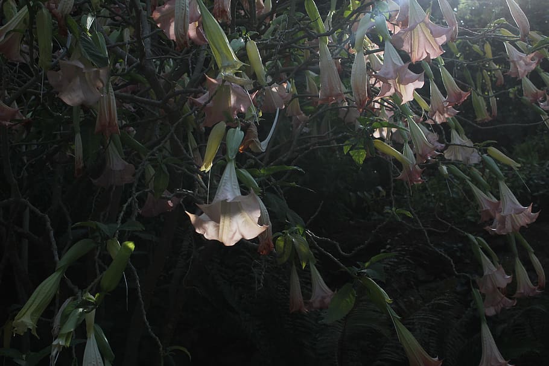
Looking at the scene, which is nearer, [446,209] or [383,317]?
[383,317]

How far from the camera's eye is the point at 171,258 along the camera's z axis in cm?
315

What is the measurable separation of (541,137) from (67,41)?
4.81m

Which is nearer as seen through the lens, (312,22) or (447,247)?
(312,22)

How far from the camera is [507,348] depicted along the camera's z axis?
2.25m

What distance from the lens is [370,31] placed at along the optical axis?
1943 millimetres

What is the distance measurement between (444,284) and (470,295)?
710 millimetres

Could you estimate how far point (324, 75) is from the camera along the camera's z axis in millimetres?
1289

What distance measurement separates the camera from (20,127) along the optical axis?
6.85 feet

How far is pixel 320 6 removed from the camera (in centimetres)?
310

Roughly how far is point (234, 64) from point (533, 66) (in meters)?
1.52

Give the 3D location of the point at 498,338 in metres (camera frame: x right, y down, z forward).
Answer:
(1.17, 0.81, 2.47)

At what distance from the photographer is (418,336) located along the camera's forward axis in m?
2.37

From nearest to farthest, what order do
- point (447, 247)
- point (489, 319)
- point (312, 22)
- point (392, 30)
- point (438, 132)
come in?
1. point (312, 22)
2. point (392, 30)
3. point (489, 319)
4. point (447, 247)
5. point (438, 132)

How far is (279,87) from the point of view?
175 cm

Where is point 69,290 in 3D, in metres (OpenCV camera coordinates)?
(-0.85, 0.45, 1.96)

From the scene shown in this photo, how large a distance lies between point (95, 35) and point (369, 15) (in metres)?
0.72

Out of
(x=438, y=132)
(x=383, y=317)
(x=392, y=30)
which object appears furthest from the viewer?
(x=438, y=132)

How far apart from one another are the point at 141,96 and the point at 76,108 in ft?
2.25

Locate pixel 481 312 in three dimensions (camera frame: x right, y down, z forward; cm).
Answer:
(76, 48, 175)

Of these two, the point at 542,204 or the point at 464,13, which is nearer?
the point at 542,204

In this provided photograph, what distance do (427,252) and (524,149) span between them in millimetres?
1920

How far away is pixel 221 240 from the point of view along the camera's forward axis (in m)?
0.94
